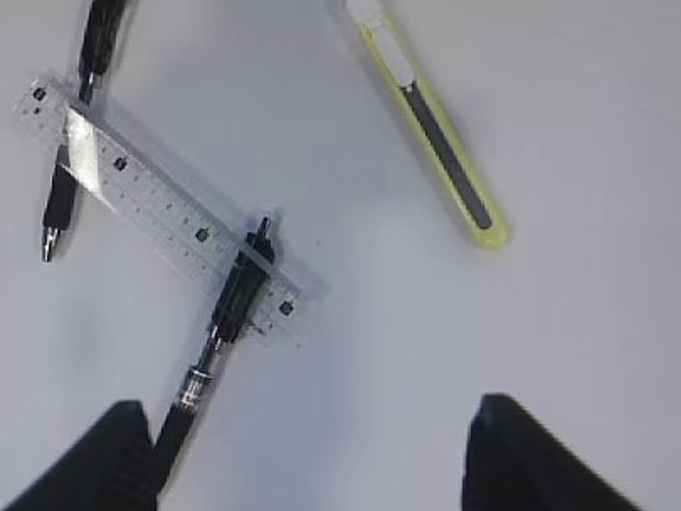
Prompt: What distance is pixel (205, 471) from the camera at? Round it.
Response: 37 cm

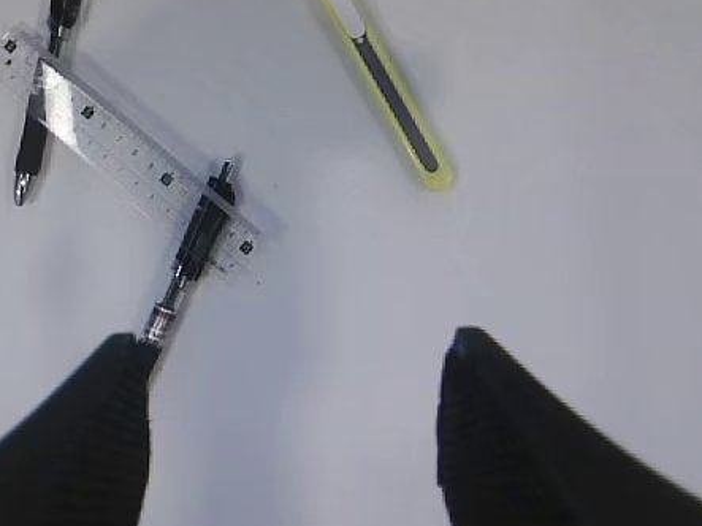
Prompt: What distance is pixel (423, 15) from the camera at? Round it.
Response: 36 cm

